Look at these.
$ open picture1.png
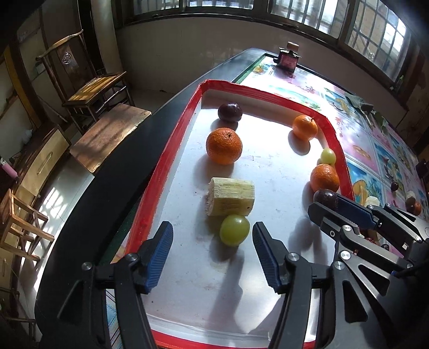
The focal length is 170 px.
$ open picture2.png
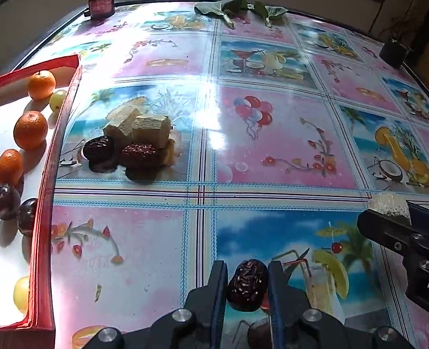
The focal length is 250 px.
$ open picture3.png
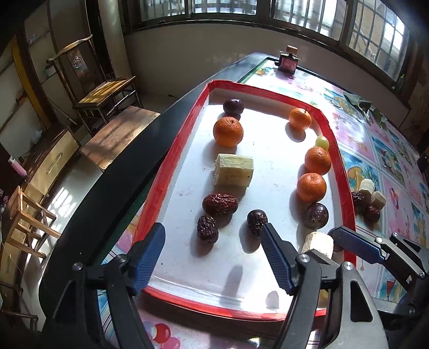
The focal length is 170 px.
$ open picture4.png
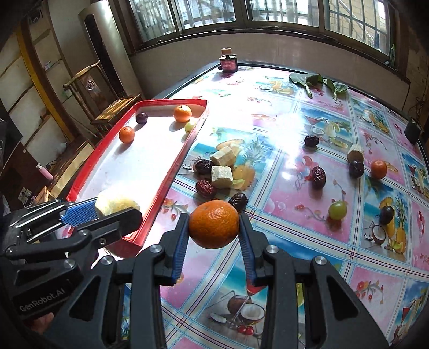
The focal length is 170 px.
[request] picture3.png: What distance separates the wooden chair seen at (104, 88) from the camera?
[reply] The wooden chair seen at (104, 88) sits about 36.7 inches away.
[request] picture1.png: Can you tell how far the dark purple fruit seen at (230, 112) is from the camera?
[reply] Looks like 7.4 inches.
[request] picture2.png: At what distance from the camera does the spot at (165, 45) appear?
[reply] About 13.0 inches.
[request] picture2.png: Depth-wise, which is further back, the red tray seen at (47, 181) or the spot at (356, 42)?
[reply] Probably the spot at (356, 42).
